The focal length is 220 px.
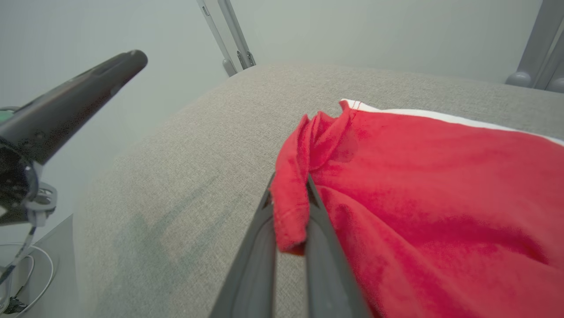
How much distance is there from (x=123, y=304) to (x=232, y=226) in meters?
0.117

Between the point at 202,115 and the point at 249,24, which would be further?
the point at 249,24

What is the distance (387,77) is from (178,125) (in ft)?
1.136

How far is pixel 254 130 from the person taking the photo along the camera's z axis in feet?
0.960

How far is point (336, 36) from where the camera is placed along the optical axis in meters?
0.637

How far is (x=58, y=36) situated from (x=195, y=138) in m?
0.757

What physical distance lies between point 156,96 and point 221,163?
0.834 metres

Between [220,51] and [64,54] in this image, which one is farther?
[220,51]

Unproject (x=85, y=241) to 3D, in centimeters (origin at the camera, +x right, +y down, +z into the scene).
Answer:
(-23.8, 10.0, 25.2)

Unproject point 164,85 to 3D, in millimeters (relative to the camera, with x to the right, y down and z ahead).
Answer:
(-497, -312, 907)

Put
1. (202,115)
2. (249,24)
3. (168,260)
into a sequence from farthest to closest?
1. (249,24)
2. (202,115)
3. (168,260)

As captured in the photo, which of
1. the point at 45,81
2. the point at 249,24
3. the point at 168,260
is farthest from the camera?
the point at 249,24

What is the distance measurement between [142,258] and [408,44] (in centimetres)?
65.7

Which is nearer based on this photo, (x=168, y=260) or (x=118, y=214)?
(x=168, y=260)

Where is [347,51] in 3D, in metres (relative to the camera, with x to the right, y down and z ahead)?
(0.199, -0.324, 0.642)

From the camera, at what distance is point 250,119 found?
31.5cm

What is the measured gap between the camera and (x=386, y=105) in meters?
0.265

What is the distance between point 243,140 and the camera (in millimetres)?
281

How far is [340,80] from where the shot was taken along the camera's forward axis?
0.342 meters

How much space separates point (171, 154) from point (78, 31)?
750 millimetres

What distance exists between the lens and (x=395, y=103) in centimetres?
26.6

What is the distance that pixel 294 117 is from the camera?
0.288 meters

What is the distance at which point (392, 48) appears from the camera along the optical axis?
54.7 centimetres
